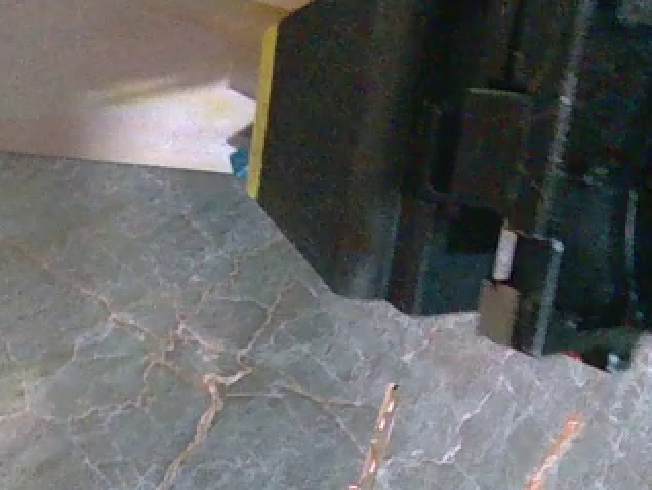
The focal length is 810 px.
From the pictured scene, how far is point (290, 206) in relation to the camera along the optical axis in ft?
0.50

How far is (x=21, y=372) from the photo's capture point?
179 mm

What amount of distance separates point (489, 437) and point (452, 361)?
0.084 ft

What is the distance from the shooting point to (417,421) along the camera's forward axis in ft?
0.77

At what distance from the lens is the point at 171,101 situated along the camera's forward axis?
0.20 metres

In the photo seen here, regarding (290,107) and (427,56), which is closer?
(427,56)

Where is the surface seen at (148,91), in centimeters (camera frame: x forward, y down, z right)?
(19.1, -3.6, -4.2)

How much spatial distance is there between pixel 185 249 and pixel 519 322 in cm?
12.2

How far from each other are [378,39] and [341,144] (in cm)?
1.9

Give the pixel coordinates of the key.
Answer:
(372, 454)

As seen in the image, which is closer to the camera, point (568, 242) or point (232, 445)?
point (568, 242)

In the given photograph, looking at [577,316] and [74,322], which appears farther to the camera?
[74,322]

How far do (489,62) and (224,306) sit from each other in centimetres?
11.7

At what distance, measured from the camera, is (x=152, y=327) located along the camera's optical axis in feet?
0.66

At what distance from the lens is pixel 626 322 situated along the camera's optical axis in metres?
0.13

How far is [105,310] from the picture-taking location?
0.647 ft

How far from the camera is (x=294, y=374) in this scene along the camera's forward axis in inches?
8.60

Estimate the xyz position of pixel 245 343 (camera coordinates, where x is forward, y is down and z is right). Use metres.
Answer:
(0.214, 0.026, -0.022)
